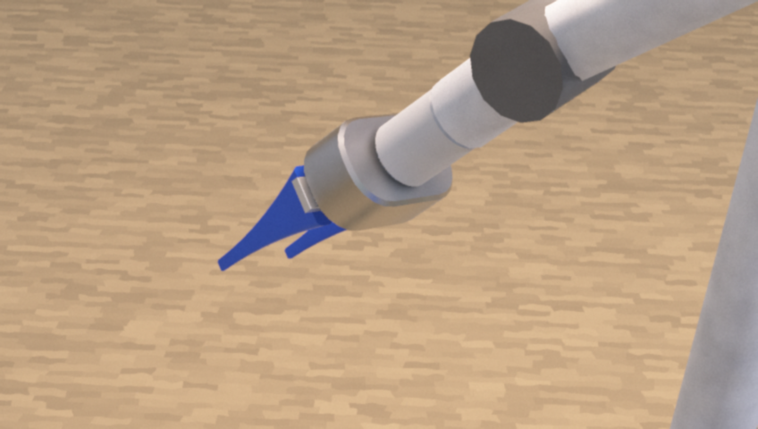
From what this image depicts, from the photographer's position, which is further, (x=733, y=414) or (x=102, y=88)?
(x=102, y=88)

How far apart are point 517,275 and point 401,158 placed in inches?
20.14

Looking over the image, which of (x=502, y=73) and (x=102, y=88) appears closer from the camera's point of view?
(x=502, y=73)

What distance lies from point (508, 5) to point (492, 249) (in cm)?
54.7

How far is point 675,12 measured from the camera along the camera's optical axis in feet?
2.686

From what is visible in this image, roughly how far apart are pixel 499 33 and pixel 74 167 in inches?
30.95

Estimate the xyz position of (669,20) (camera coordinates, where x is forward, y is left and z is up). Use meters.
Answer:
(0.825, -0.142, 0.095)

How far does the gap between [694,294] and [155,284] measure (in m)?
0.461

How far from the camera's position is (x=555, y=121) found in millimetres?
1716

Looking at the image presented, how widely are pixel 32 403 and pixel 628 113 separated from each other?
73.9cm

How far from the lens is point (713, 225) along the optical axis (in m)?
1.550

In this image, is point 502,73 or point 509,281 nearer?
point 502,73

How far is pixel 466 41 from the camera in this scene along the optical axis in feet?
6.154

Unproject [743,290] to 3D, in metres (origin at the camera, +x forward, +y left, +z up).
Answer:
(0.841, -0.182, -0.038)

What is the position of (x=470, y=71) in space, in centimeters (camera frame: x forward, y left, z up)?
(92.7, -5.0, 7.9)

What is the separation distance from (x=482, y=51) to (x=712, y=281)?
0.173m

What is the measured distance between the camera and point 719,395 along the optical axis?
2.874 ft

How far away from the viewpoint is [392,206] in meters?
0.974

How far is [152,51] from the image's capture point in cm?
181.9

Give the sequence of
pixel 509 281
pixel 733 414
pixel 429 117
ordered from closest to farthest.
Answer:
pixel 733 414 < pixel 429 117 < pixel 509 281

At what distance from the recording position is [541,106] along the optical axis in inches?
35.16

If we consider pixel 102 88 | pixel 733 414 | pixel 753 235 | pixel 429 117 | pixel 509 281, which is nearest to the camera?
pixel 753 235

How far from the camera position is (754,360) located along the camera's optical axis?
862mm
